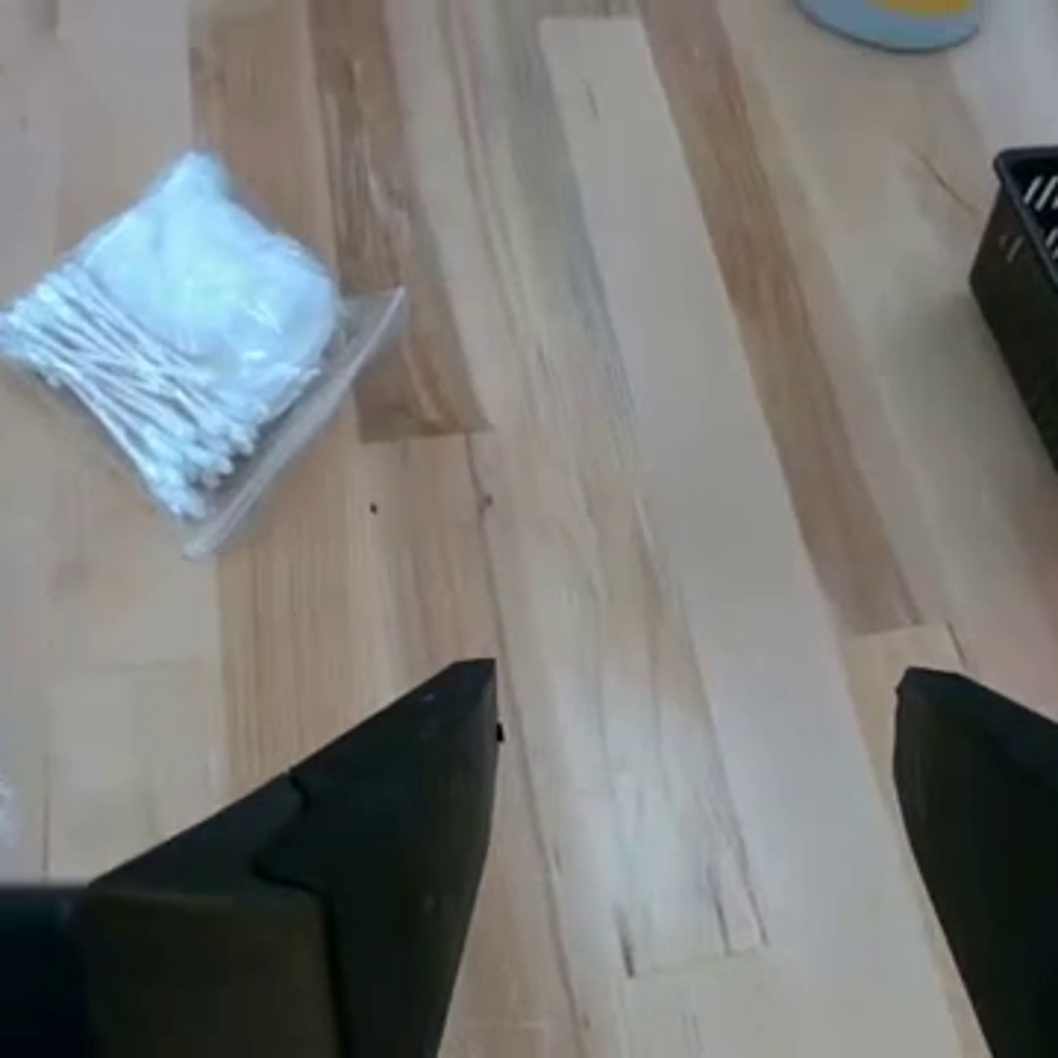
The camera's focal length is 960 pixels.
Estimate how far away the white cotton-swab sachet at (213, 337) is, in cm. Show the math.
Actual size ≈ 8.6 cm
Endpoints: (106, 225), (309, 438)
Size in the image = sqrt((309 - 106)^2 + (438 - 225)^2) = 294 px
Distance from the camera = focal length * actual size / size in the image = 960 * 8.6 / 294 = 28.1 cm
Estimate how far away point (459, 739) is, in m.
0.087
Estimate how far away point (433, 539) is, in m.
0.284
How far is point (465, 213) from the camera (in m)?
0.336
